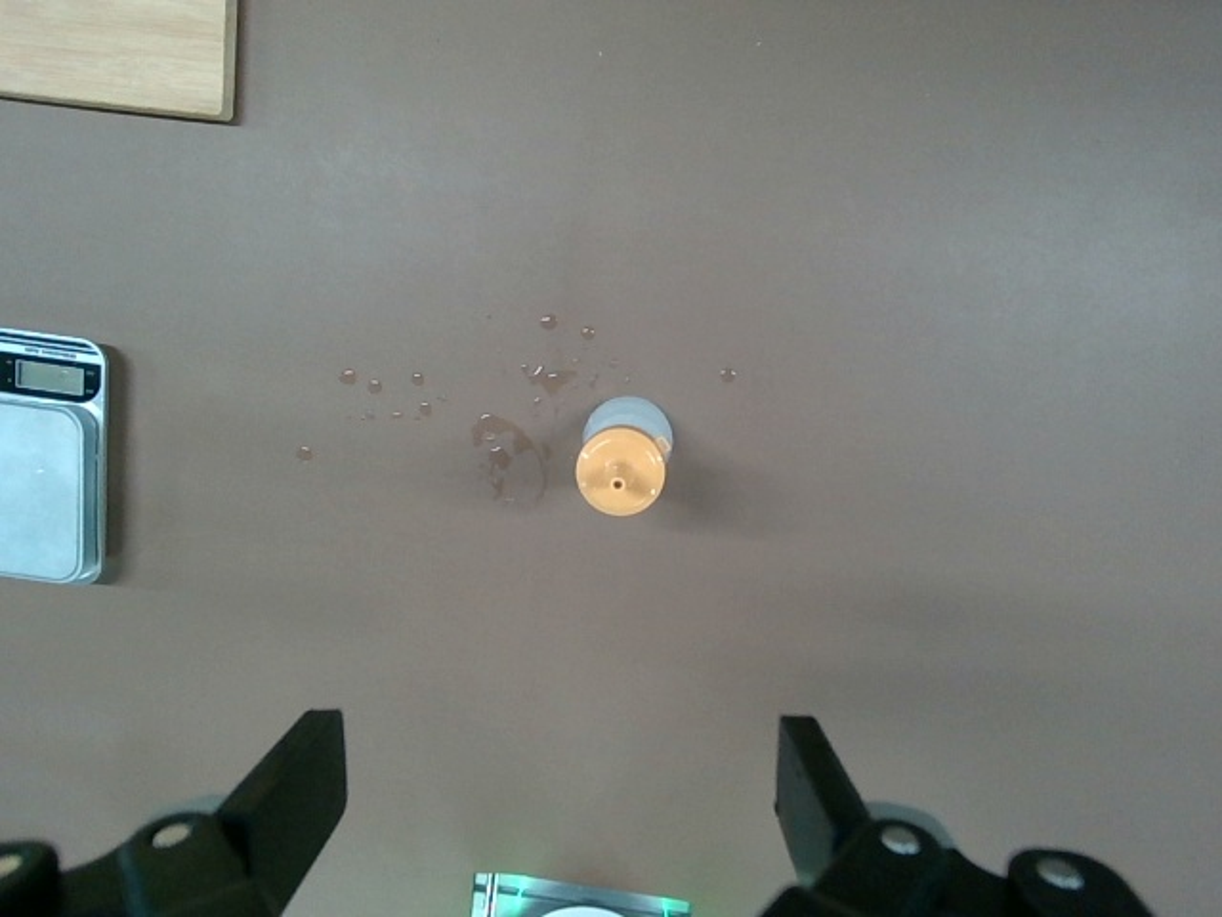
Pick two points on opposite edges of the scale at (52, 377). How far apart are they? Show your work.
True size ≈ 19.7 cm
Opposite edges: (53, 337), (53, 581)
Apparent size = 581 - 337 = 244 px
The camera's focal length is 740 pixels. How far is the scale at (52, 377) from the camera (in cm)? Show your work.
Depth = focal length * true size / apparent size = 740 * 19.7 / 244 = 59.7 cm
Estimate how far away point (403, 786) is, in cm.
65.0
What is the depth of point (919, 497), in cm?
59.1
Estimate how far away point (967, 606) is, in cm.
60.3
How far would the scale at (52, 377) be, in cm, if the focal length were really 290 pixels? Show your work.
Depth = focal length * true size / apparent size = 290 * 19.7 / 244 = 23.4 cm
